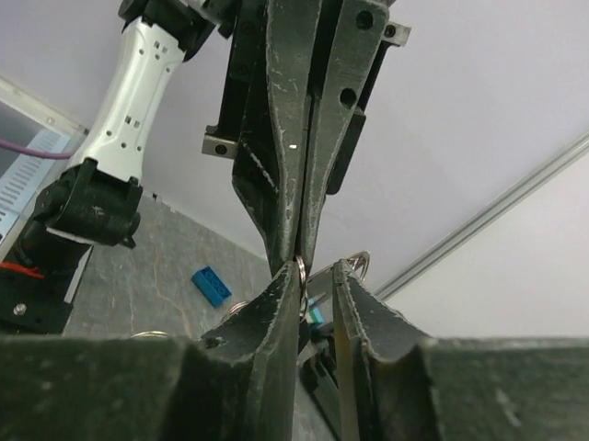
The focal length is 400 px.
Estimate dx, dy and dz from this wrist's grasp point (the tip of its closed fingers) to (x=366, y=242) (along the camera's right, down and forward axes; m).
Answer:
(0.170, 0.036, 0.818)

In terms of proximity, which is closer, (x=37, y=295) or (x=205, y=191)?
(x=37, y=295)

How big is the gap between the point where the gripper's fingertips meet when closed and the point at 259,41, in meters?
0.102

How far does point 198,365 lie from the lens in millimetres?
41

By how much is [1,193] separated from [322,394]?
532mm

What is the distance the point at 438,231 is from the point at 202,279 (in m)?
0.614

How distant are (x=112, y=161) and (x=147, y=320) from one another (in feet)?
0.726

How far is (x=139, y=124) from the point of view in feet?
1.503

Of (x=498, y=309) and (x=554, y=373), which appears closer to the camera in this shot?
(x=554, y=373)

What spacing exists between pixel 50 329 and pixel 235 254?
0.388m

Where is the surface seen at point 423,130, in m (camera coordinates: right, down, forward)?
(0.266, -0.185, 0.799)

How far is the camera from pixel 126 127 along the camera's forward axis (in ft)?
1.458

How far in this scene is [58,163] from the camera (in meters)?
0.611

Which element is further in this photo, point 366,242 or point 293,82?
point 366,242

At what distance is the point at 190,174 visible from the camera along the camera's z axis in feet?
2.596

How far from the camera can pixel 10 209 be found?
0.504 meters

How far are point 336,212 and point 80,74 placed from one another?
54.5 cm

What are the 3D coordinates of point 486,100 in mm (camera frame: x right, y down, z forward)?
(388, -242, 776)

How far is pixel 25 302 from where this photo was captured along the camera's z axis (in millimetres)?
428

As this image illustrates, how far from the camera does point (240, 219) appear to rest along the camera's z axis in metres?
0.871

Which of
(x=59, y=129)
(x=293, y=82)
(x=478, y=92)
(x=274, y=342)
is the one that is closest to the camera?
(x=274, y=342)

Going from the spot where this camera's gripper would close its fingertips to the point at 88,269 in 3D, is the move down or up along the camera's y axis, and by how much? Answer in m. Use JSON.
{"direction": "down", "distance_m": 0.046}

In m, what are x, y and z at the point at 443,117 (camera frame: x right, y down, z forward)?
(0.302, -0.210, 0.787)

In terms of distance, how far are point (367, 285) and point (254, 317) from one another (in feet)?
3.298

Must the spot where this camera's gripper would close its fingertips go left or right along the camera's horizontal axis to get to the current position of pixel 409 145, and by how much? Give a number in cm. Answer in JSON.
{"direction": "right", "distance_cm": 23.4}

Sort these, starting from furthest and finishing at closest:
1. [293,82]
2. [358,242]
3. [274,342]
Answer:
[358,242] → [293,82] → [274,342]

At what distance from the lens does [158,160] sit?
2.509ft
